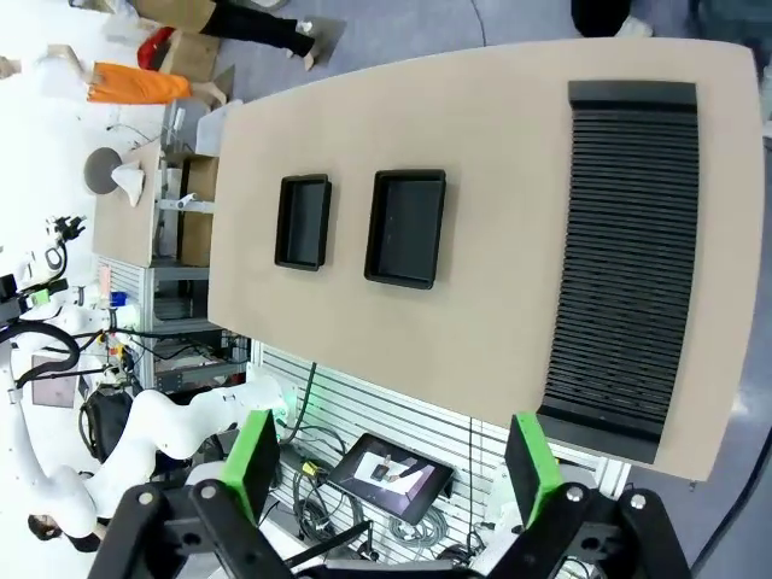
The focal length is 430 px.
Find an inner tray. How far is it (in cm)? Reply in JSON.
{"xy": [408, 198], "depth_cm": 72.1}
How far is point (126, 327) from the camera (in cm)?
185.9
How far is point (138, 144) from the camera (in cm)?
301.4
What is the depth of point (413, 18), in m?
1.676
